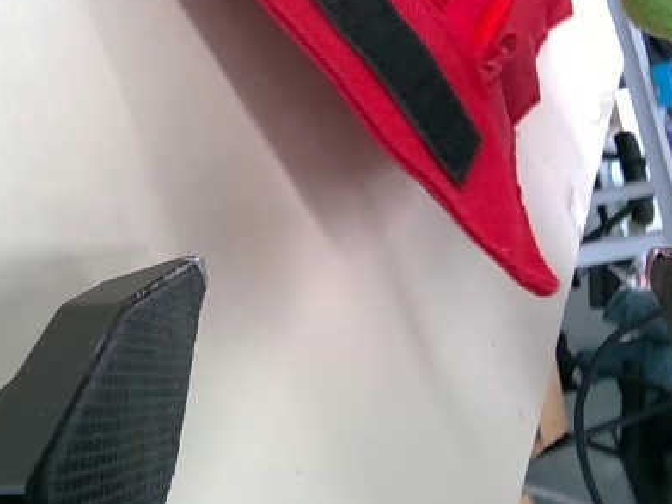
The Euclidean distance from the surface at column 317, row 160 to the surface at column 136, row 458 measures 9cm.
The camera is separated from the surface at column 136, row 458 by 8cm.
The camera's distance to the surface at column 389, row 42 comes out to 14cm.
Looking through the camera, the surface at column 196, row 212 is about 12cm away.
The estimated depth of the surface at column 317, row 160 from the camera is 16cm.
The distance from the surface at column 196, row 212 to the surface at column 389, row 42 is 5cm.
Between the surface at column 351, row 442 and the surface at column 183, row 69, the distance is 9cm.
The surface at column 421, row 178 sits 13cm from the camera.
